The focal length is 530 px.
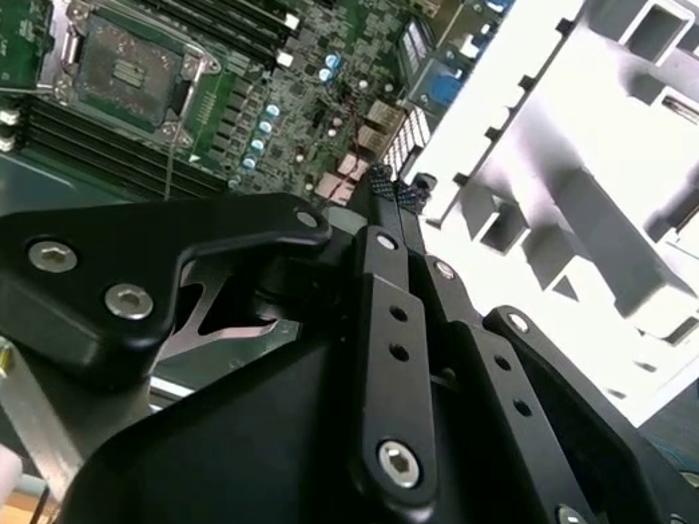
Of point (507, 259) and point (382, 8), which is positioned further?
point (507, 259)

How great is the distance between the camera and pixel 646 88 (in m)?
0.333

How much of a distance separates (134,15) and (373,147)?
165 millimetres

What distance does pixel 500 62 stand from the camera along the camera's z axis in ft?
0.585

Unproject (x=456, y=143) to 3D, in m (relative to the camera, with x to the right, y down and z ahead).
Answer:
(0.039, -0.044, 0.195)

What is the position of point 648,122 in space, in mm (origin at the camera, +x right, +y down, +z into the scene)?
(202, -94, 356)

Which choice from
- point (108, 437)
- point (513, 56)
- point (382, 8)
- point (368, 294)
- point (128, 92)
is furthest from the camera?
point (128, 92)

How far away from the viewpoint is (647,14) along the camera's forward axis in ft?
0.989

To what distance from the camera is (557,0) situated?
16.7cm

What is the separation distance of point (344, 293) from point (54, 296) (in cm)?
5.2

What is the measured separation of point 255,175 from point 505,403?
0.308 meters

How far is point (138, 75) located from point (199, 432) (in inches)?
12.57

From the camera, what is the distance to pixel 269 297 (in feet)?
0.354

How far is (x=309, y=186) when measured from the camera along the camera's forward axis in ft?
1.209

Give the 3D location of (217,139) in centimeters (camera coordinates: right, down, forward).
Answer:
(-8.7, -8.1, 34.5)

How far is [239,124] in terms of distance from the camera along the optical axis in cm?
34.5

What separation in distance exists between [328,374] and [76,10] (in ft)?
1.040

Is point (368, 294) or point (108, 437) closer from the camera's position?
point (108, 437)

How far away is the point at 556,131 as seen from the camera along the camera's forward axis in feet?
1.185

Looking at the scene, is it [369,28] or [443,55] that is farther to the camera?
[369,28]

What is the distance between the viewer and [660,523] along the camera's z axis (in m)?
0.078

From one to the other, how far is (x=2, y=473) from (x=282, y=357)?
1.418 ft

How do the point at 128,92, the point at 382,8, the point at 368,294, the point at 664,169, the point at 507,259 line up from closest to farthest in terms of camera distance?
the point at 368,294 → the point at 382,8 → the point at 128,92 → the point at 664,169 → the point at 507,259
